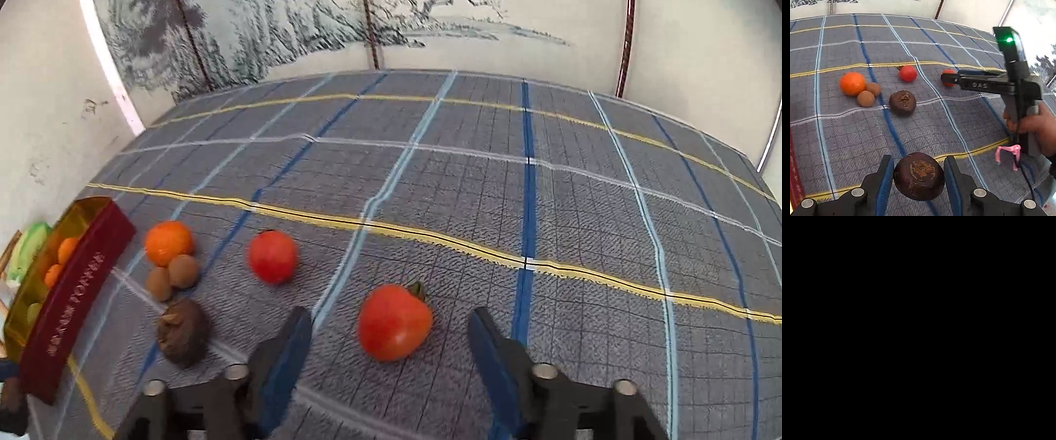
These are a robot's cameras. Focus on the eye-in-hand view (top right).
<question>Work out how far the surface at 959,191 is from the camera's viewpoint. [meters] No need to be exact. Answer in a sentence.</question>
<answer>The camera sees the surface at 959,191 at a depth of 0.08 m.</answer>
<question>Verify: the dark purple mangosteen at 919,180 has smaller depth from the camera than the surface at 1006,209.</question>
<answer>no</answer>
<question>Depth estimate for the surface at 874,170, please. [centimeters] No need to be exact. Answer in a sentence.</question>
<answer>The range from the camera to the surface at 874,170 is 19 cm.</answer>
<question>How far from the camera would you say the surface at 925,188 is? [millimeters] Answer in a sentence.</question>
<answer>The z-distance from the camera to the surface at 925,188 is 102 mm.</answer>
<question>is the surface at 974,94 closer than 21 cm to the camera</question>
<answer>no</answer>
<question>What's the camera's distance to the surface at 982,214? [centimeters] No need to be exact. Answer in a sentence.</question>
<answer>Relative to the camera, the surface at 982,214 sits at a depth of 6 cm.</answer>
